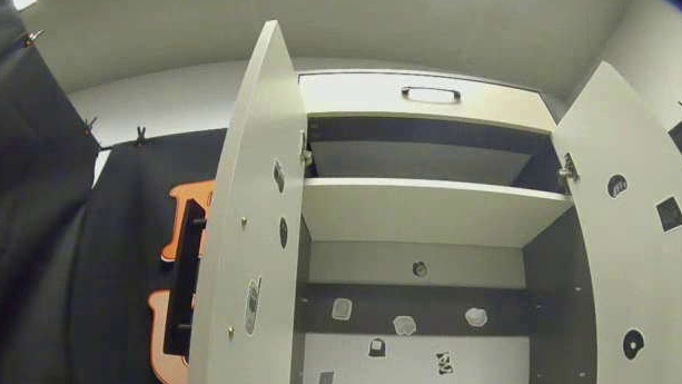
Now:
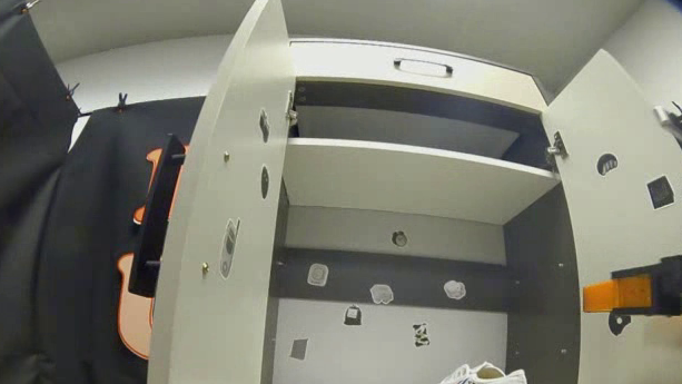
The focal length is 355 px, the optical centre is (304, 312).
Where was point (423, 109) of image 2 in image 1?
[434, 138]
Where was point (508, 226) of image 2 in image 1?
[527, 249]
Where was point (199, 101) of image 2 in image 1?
[218, 140]
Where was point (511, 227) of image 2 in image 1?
[529, 250]
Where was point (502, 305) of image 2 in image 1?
[523, 330]
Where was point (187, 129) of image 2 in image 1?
[208, 173]
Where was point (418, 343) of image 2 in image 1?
[442, 371]
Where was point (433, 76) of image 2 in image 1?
[441, 103]
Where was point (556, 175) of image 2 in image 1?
[569, 198]
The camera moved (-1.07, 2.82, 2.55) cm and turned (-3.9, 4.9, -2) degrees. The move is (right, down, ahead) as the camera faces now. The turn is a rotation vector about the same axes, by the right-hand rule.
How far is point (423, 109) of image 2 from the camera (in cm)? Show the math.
Match in image 1: (434, 138)
Lens distortion: too large to triangulate
Estimated depth ≈ 55.9 cm
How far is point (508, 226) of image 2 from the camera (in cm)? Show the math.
Match in image 1: (527, 249)
Lens distortion: too large to triangulate
Estimated depth ≈ 68.0 cm
